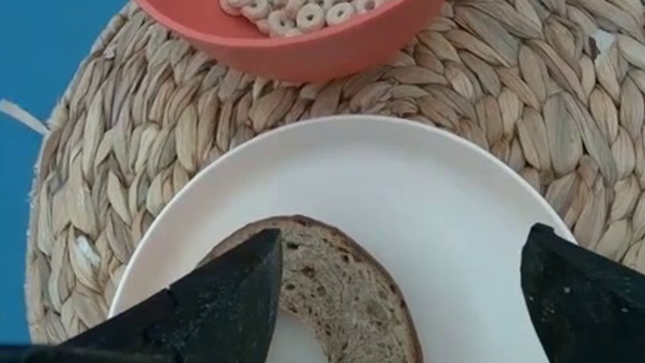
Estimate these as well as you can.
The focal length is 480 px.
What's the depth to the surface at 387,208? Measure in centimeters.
19.6 centimeters
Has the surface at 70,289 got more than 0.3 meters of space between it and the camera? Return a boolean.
False
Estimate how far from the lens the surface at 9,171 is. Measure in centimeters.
26.7 centimeters
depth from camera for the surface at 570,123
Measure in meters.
0.198 meters
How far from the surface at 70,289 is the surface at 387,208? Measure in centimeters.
15.0 centimeters
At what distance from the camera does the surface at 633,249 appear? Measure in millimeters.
176 millimeters
